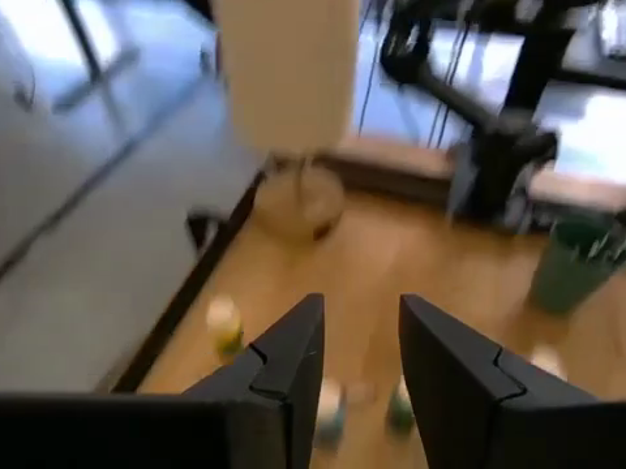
Test item: indicate whether the white cylinder seen at x=288, y=38 is located left or right of the gripper.
Answer: Left, as far as I can tell.
how far forward along the tool axis is the white cylinder seen at x=288, y=38 relative to the finger tips
Roughly is fine.
Answer: Something like 14 inches.
